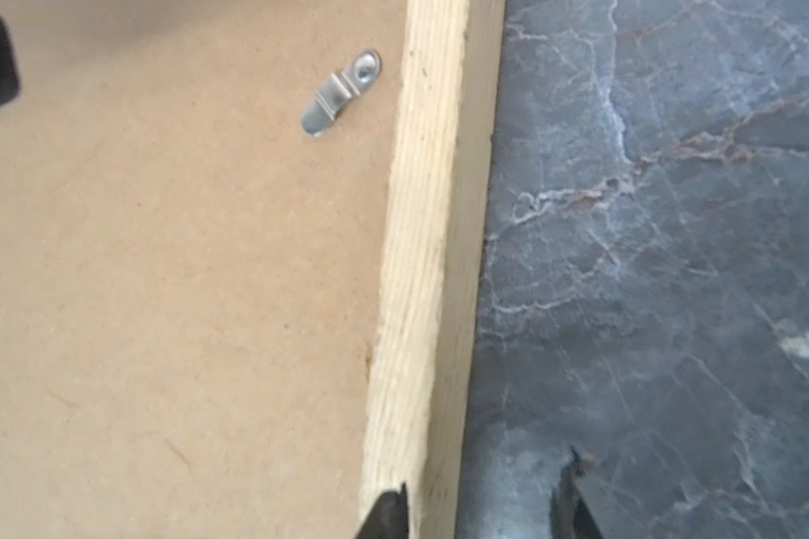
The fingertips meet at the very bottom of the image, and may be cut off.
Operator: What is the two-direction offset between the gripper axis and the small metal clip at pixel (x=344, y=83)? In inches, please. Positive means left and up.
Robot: [1.1, 2.2]
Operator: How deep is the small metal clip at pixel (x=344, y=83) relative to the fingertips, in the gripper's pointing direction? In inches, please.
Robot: 2.5
